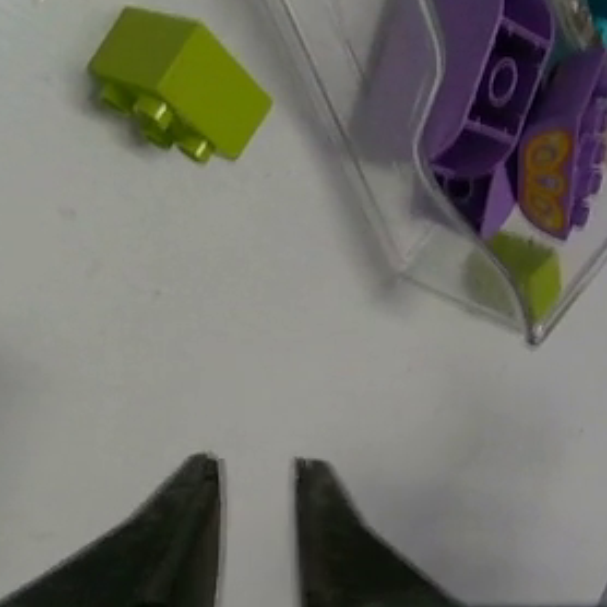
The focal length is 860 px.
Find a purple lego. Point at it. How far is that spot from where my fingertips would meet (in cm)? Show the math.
Where the fingertips would meet: pixel (258, 476), depth: about 14.9 cm
Purple lego: pixel (560, 153), depth: about 27.8 cm
Forward = object depth - fingertip depth = 27.8 - 14.9 = 12.9 cm
Right of the fingertips: about 9.3 cm
Down from the fingertips: about -9.0 cm
Distance = sqrt(forward^2 + right^2 + down^2) = sqrt(12.9^2 + 9.3^2 + (-9.0)^2) = 18.3 cm
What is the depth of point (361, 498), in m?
0.381
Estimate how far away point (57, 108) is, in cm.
21.4
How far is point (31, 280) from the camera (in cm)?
22.9
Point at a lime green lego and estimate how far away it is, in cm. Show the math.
Location: (162, 70)
Edges: (105, 37), (254, 133)
Span in pixels = sqrt((254 - 105)^2 + (133 - 37)^2) = 177 px
Real span: about 4.3 cm
Distance from the camera = focal length * real span / span in pixels = 860 * 4.3 / 177 = 20.9 cm
